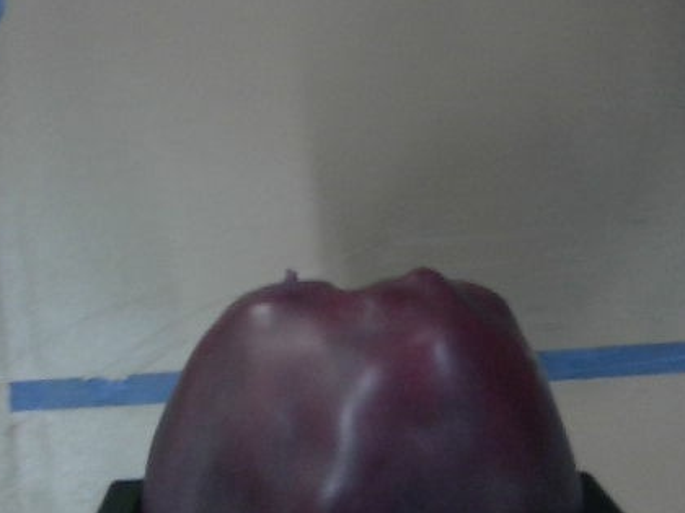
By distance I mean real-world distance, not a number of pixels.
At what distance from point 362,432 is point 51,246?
0.137 meters

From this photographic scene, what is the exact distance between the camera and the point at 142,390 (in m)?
0.238

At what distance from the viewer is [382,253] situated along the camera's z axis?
0.233m

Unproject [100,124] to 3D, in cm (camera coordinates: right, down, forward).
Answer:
(-7.3, -4.0, 22.2)

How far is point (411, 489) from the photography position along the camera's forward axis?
13.3cm

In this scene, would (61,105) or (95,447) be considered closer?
(61,105)

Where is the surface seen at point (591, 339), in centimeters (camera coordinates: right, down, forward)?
(7.6, 2.6, 24.1)

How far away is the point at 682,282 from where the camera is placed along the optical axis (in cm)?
23.9

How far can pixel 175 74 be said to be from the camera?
0.220m

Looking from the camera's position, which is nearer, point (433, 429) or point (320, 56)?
point (433, 429)

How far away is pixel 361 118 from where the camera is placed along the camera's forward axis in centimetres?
22.5

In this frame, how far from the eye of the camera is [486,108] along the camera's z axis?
0.226m

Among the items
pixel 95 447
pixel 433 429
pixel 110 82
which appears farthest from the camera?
pixel 95 447

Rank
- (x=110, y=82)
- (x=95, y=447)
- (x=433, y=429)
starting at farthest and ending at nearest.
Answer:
(x=95, y=447), (x=110, y=82), (x=433, y=429)

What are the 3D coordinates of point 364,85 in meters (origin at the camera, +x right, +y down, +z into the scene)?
(0.006, -0.051, 0.224)

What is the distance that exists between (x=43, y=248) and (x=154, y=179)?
0.134ft

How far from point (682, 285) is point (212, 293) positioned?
0.471ft

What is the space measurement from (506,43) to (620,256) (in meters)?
0.073

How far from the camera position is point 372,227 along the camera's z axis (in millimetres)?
231

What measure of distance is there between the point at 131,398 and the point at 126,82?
0.099m

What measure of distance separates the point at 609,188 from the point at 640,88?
0.030 metres

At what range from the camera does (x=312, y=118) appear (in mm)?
225

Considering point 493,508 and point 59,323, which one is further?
point 59,323
